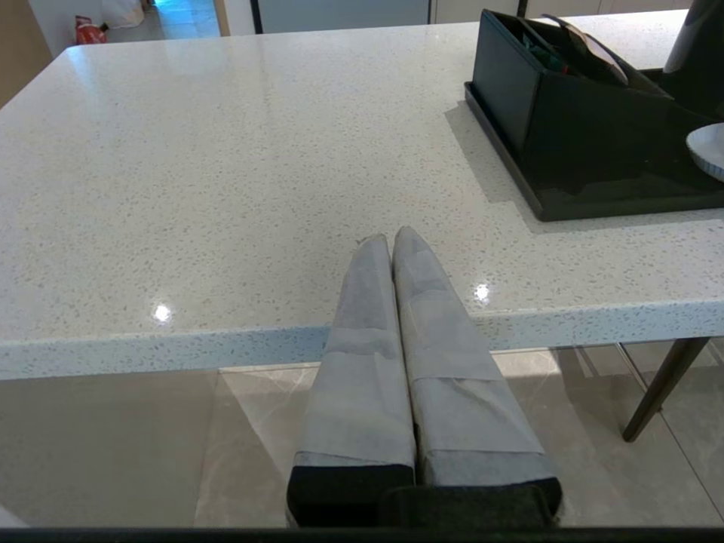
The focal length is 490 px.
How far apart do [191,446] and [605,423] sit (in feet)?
3.241

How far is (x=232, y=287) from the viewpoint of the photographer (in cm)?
33.1

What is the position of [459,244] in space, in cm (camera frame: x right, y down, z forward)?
(7.3, -2.0, 36.9)

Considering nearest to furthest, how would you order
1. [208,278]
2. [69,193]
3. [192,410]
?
[208,278]
[69,193]
[192,410]

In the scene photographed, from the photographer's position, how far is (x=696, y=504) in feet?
3.526

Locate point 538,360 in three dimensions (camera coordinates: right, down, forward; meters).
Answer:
(0.485, 0.245, 1.354)

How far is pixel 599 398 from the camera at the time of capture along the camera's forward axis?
126.7cm

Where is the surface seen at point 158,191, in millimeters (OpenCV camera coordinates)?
(-177, -70, 420)

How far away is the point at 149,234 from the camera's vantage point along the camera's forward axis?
0.375 m

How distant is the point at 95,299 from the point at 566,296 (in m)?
0.316

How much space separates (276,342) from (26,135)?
402 millimetres

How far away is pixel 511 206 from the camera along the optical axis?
40.6 cm

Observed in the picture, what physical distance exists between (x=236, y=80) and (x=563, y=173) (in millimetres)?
408

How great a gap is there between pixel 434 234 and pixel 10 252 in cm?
32.5

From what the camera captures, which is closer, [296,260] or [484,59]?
[296,260]

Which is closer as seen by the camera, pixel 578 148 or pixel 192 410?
pixel 578 148

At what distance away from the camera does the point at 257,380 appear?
1325mm

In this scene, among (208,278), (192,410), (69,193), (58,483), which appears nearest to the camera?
(208,278)

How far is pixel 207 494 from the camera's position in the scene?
1.099 metres

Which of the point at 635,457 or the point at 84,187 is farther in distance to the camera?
the point at 635,457

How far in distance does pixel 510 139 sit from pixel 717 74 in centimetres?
21.4

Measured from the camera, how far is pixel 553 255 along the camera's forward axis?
0.361 m

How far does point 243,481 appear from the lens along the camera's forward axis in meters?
1.123
